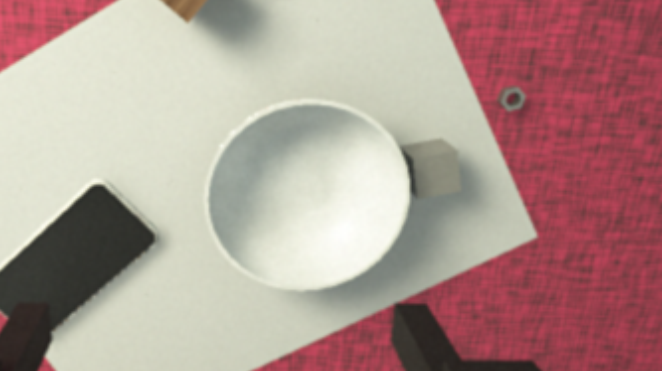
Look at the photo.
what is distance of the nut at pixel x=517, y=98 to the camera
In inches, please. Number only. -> 19
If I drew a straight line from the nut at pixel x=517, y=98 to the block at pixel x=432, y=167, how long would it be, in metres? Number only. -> 0.09
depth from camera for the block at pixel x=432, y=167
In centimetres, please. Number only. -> 46
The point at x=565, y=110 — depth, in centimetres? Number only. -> 50
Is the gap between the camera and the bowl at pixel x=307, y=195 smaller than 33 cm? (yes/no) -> No.
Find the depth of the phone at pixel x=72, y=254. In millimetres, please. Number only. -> 453
